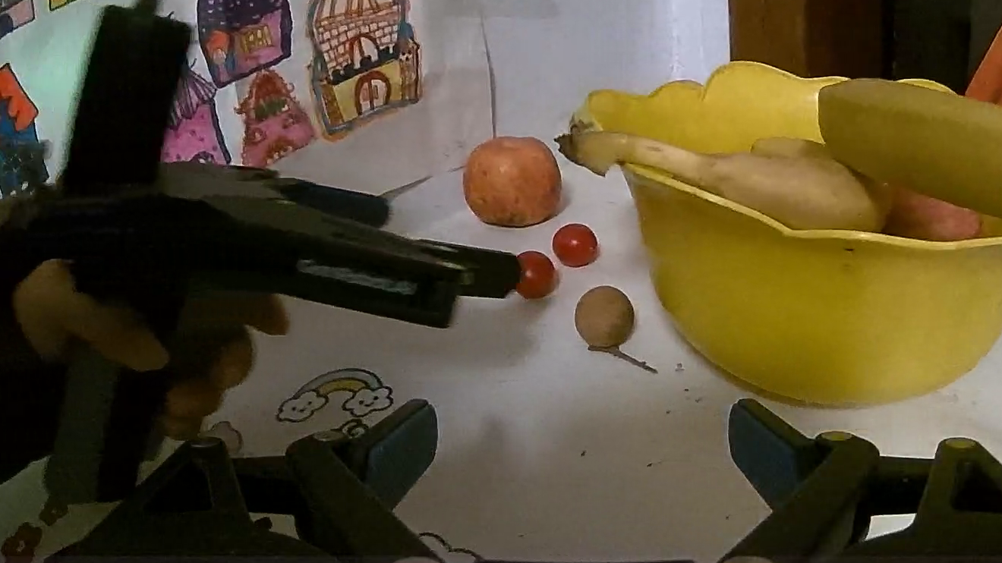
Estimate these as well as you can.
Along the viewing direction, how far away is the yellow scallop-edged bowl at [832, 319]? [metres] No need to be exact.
Close to 0.16 metres.
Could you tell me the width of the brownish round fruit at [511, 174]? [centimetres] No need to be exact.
I'd say 7 centimetres.
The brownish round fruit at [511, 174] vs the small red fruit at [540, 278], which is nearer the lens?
The small red fruit is the nearer one.
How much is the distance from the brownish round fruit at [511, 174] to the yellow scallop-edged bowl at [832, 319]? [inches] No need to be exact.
It comes to 10 inches.
